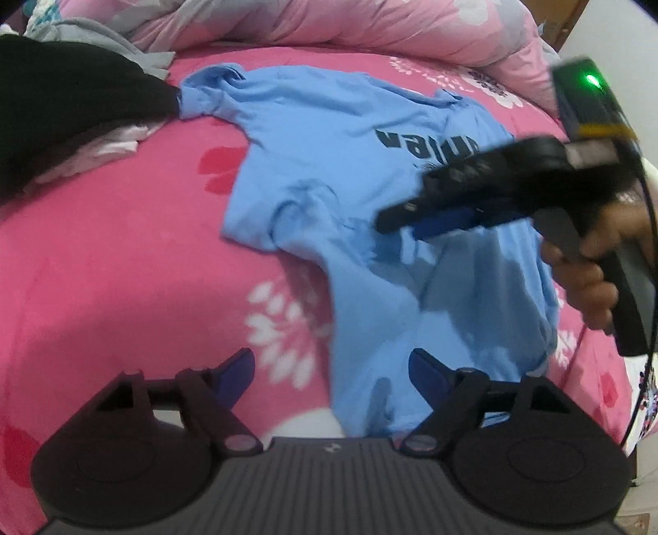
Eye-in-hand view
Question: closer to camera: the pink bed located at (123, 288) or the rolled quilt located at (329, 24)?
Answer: the pink bed

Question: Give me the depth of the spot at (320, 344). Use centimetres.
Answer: approx. 20.7cm

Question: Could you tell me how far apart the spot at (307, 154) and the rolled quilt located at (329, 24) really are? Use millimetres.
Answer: approx. 341mm

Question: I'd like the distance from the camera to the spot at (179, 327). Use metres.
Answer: approx. 0.189m

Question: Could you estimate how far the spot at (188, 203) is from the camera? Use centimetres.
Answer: approx. 24.1cm

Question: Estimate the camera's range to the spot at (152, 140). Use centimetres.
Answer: approx. 27.2cm

